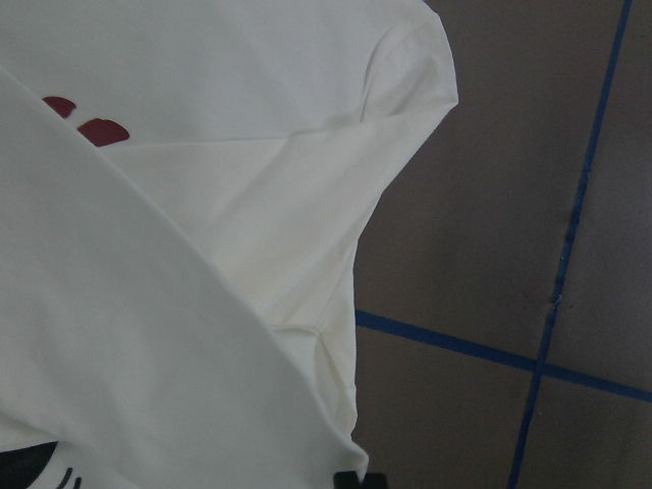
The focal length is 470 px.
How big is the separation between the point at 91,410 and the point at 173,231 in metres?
0.09

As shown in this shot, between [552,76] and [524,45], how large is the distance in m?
0.04

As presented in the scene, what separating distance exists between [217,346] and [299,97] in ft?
0.54

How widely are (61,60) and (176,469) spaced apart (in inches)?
7.92

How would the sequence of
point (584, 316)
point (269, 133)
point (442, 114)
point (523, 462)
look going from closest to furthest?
point (269, 133) < point (442, 114) < point (523, 462) < point (584, 316)

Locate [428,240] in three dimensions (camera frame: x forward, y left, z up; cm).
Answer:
(33.9, -7.3, 0.5)

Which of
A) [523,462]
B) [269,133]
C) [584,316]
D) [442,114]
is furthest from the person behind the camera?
[584,316]

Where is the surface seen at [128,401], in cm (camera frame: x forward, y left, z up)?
(20.8, 8.7, -6.8)

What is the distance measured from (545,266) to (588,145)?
4.64 inches

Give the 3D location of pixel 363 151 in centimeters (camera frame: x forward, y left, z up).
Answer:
(30.8, -2.4, 6.2)

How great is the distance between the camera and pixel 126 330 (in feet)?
0.69

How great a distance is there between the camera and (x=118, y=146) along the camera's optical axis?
0.801ft

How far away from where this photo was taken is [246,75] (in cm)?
27.6

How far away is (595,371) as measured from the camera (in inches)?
16.81

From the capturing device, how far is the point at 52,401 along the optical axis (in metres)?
0.22

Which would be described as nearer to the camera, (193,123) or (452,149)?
(193,123)

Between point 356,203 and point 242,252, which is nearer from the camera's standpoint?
point 242,252

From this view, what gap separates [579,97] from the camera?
0.41 m

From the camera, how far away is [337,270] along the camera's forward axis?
11.62 inches

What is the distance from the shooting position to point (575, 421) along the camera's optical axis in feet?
1.36

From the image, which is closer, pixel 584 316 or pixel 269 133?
pixel 269 133

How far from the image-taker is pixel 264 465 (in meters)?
0.19

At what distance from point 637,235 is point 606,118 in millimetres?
116
